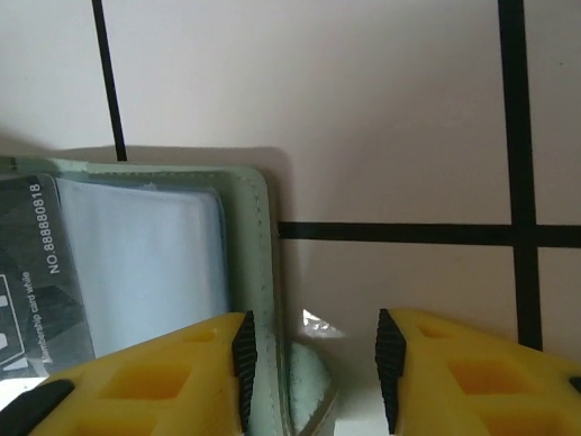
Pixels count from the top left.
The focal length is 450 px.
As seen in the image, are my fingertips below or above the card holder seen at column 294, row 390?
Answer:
The fingertips appear above the card holder seen at column 294, row 390 in the image.
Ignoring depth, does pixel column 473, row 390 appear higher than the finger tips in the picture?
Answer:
No.
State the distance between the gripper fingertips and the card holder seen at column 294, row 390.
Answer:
Around 0.023m, I'd say.
